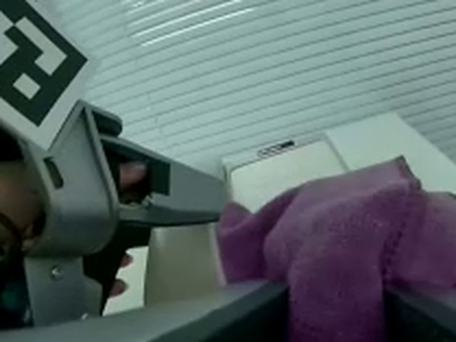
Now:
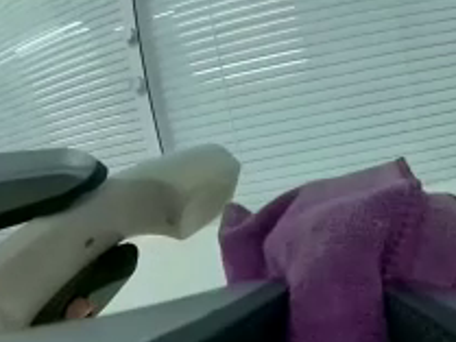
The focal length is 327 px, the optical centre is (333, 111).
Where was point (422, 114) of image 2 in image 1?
[365, 55]
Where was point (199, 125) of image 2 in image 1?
[136, 83]
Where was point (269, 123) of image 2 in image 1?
[205, 74]
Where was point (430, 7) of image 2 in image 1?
out of view
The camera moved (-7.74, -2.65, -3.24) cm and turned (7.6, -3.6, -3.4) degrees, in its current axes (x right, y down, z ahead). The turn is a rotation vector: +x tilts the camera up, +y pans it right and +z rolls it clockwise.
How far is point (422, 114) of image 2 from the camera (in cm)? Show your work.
Same point in image 1: (365, 55)
Lens distortion: small
With the camera's turn undone = (365, 55) rotated by (-7.6, 3.6, 3.4) degrees = (387, 101)
Parallax in x = 387 − 422 = -35 px
Pixels from centre = 387 − 333 = 54 px
Depth = (focal length × move right − pixels from centre × move ahead) ÷ parallax = (327 × (-7.74) − 54 × (-3.24)) ÷ (-35) = (-2530.98 − (-174.96)) ÷ (-35) = -2356.02 ÷ (-35) = 67.3 cm
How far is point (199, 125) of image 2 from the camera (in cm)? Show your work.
Same point in image 1: (136, 83)
Lens distortion: too large to triangulate
Estimated depth ≈ 67.9 cm
